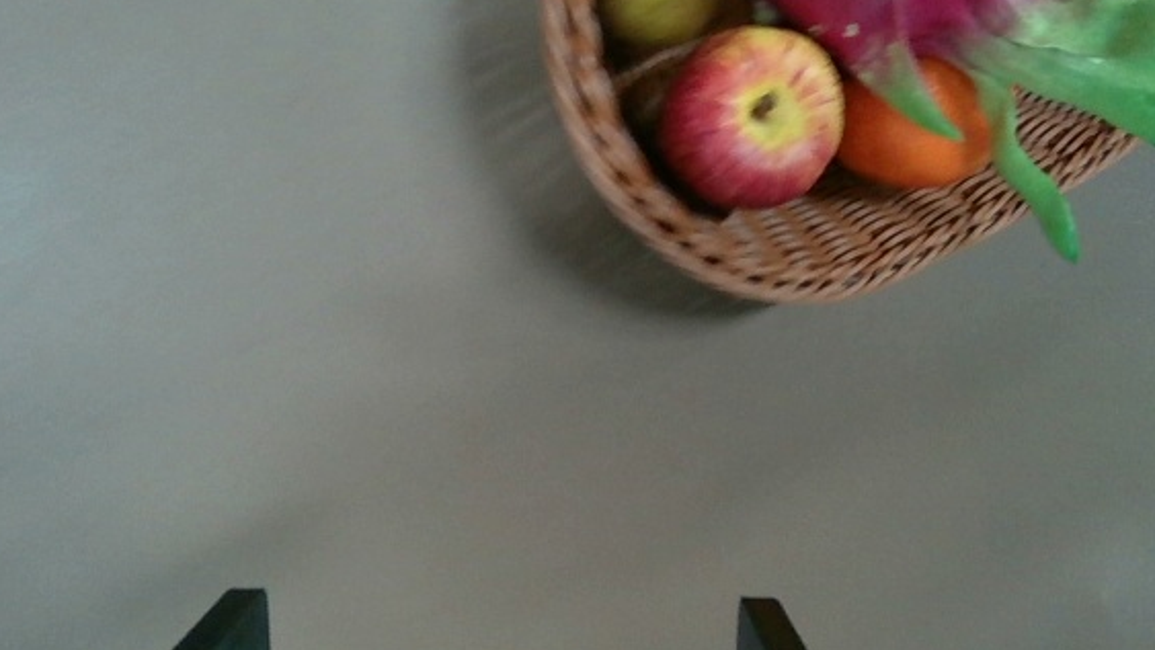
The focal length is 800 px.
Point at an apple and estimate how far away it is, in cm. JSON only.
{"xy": [749, 128], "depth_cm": 30.6}
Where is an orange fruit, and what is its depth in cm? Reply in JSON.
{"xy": [887, 148], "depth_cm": 32.6}
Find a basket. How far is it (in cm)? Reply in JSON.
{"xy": [850, 238], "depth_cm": 35.2}
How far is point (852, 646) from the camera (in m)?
0.470
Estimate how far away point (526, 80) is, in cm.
34.4
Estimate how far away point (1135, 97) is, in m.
0.283
